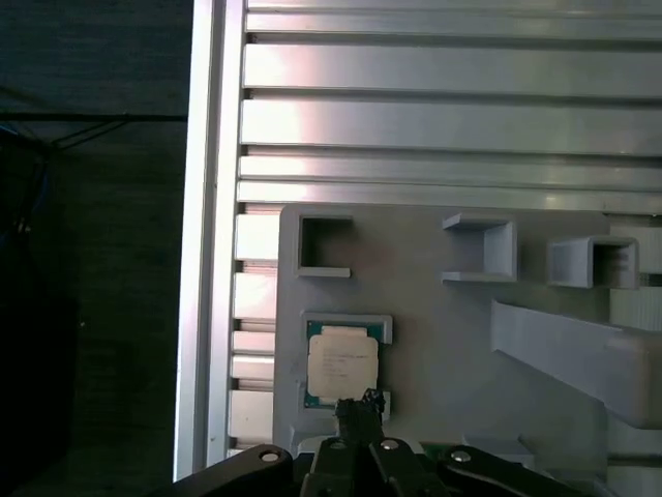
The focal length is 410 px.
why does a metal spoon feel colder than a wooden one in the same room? metal conducts heat away from your hand faster than wood does.
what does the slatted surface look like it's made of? shiny metal, probably aluminium
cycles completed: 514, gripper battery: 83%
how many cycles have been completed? 514 cycles have been completed.
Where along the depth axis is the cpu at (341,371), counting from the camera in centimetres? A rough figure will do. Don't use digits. twenty-five centimetres
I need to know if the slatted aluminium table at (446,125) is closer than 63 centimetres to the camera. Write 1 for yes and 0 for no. 1
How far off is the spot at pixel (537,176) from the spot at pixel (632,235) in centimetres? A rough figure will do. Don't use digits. seven centimetres
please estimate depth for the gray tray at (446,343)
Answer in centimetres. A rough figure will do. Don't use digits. twenty-seven centimetres
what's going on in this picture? a robot gripper is over a gray fixture holding a computer chip, which sits on a slatted metal surface with a dark floor off to the left.
